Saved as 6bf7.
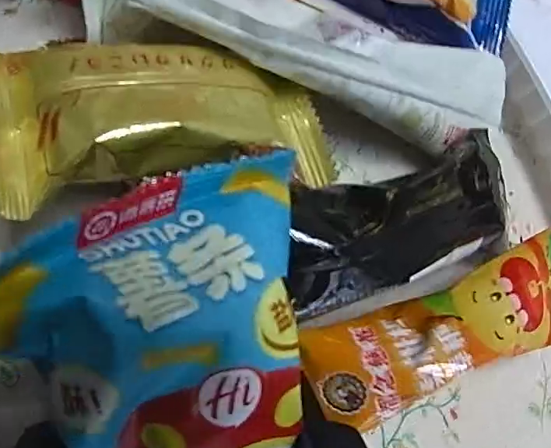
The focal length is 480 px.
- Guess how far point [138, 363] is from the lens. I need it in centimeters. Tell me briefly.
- Close to 7 centimetres.
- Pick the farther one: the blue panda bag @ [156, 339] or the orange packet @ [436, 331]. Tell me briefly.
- The orange packet, it's more distant.
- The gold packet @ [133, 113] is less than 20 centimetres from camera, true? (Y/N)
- Y
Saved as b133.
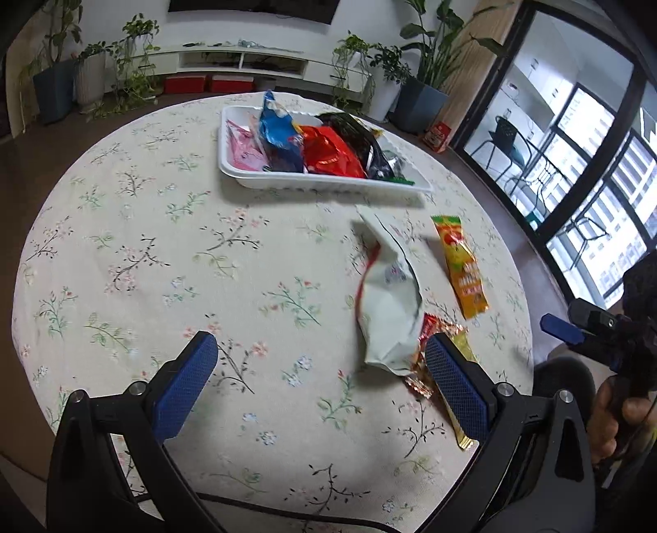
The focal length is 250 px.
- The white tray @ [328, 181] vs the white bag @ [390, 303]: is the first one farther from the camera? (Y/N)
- Y
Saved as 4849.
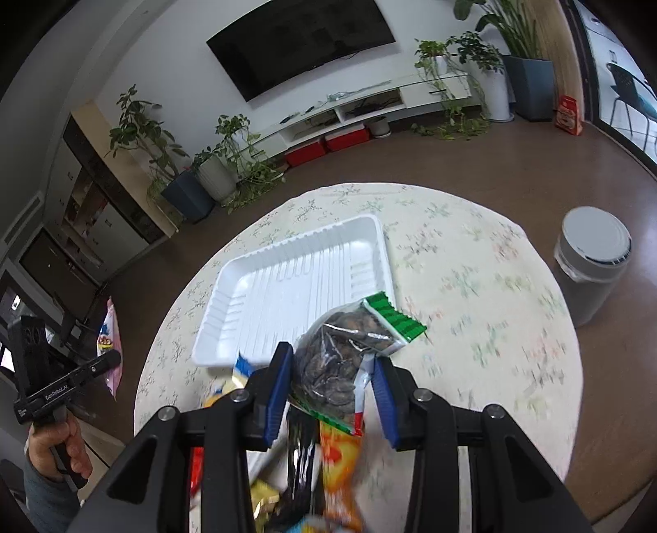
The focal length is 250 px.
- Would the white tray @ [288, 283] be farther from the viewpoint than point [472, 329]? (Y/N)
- Y
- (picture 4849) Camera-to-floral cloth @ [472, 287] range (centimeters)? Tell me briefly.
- Its depth is about 22 centimetres.
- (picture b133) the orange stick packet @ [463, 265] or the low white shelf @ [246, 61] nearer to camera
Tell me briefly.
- I'd say the orange stick packet.
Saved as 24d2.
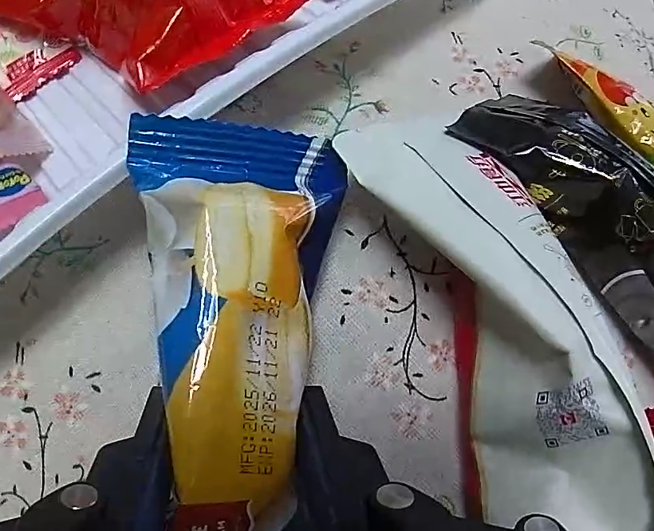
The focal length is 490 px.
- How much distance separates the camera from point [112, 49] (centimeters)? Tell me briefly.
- Roughly 14 centimetres from the viewpoint.
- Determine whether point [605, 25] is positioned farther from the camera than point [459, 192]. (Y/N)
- Y
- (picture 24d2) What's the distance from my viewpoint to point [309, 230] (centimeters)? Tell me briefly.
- About 12 centimetres from the camera.
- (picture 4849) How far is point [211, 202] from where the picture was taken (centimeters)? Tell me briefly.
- I'd estimate 230 centimetres.
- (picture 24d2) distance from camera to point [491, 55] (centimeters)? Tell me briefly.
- Approximately 18 centimetres.
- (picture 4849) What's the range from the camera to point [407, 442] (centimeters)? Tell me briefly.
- That's 6 centimetres.
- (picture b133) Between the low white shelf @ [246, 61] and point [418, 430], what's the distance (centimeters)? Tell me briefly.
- Around 222 centimetres, point to point.
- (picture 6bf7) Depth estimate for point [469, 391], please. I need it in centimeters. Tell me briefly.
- It's roughly 16 centimetres from the lens.
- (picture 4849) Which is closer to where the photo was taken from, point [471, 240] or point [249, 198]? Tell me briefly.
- Point [471, 240] is the nearer one.
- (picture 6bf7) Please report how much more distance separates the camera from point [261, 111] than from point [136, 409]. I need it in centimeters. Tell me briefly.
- My estimate is 4 centimetres.
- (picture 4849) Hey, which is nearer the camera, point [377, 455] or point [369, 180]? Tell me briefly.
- Point [377, 455] sits closer.
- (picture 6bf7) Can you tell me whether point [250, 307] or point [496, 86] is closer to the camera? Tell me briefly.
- point [250, 307]
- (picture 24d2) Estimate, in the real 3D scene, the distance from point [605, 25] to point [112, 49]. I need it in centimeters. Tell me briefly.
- 22 centimetres
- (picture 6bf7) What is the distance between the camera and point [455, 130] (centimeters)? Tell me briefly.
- Roughly 16 centimetres from the viewpoint.
